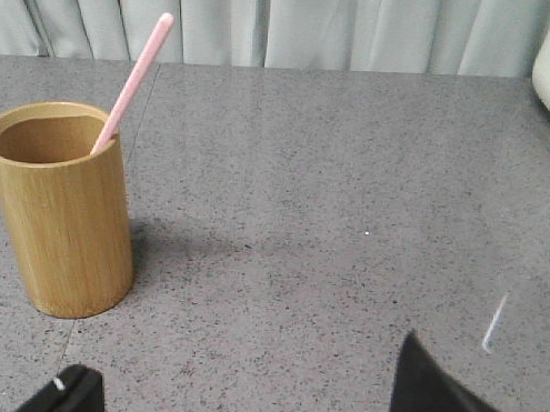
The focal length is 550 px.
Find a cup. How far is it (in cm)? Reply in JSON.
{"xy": [61, 193], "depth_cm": 32.6}
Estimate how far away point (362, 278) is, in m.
0.441
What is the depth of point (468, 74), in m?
0.732
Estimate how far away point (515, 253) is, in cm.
46.9
